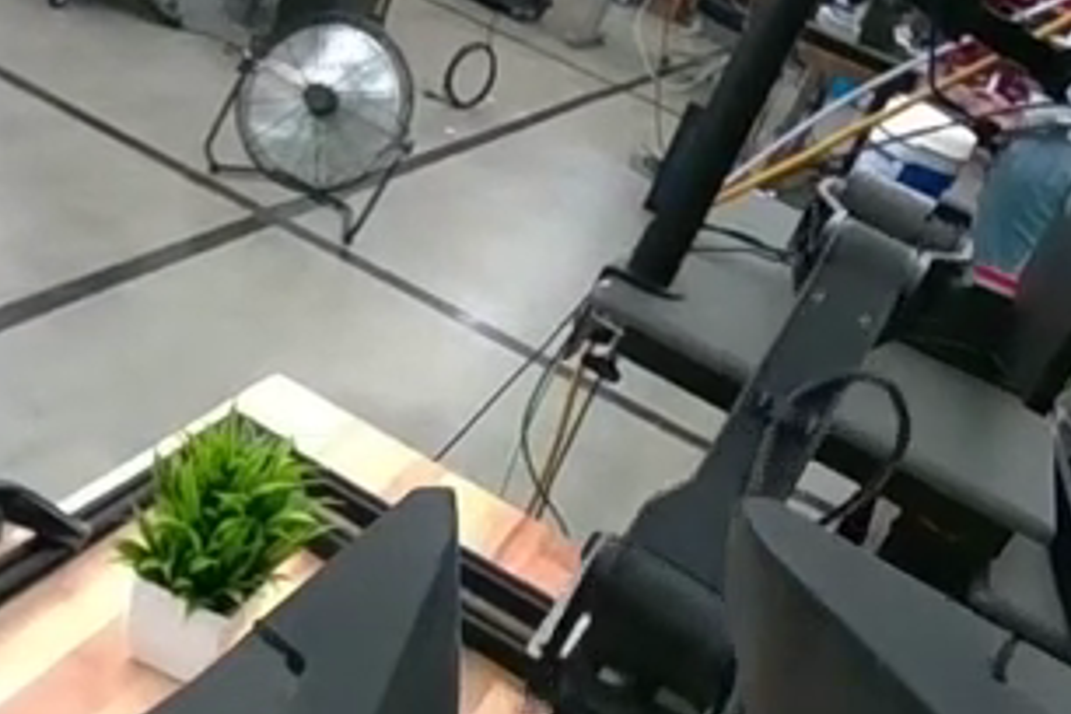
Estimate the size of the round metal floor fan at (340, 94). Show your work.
True size ≈ 54.5 cm
Edge pixels: (273, 178), (387, 36)
Apparent size = √((387 - 273)² + (178 - 36)²) = 182 px
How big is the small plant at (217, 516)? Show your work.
True size ≈ 11.0 cm
Edge pixels: (151, 583), (289, 445)
Apparent size = √((289 - 151)² + (583 - 445)²) = 195 px
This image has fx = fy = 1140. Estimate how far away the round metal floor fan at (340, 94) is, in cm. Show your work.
Depth = focal length · true size / apparent size = 1140 · 54.5 / 182 = 341.4 cm
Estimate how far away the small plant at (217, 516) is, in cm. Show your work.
Depth = focal length · true size / apparent size = 1140 · 11.0 / 195 = 64.3 cm
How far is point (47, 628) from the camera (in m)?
0.681
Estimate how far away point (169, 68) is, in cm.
410.0
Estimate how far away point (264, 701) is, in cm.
6.6
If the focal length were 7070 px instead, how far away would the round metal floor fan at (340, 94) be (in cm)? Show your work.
Depth = focal length · true size / apparent size = 7070 · 54.5 / 182 = 2117.1 cm
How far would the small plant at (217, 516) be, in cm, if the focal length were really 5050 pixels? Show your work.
Depth = focal length · true size / apparent size = 5050 · 11.0 / 195 = 284.9 cm
